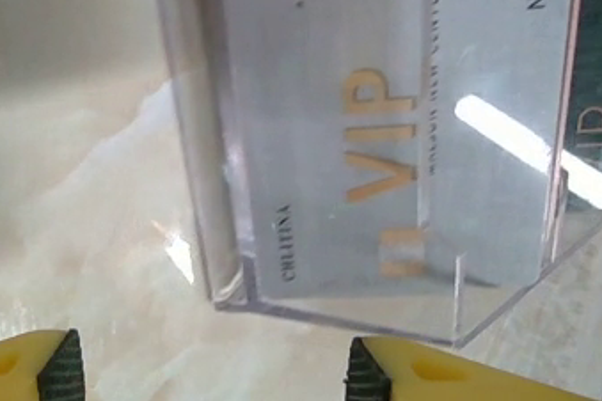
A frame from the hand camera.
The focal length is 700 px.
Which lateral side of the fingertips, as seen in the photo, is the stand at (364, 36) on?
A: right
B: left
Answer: A: right
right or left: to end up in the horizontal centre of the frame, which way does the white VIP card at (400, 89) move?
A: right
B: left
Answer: B: left
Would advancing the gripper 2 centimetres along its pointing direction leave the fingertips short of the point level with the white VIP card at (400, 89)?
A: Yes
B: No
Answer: A: Yes
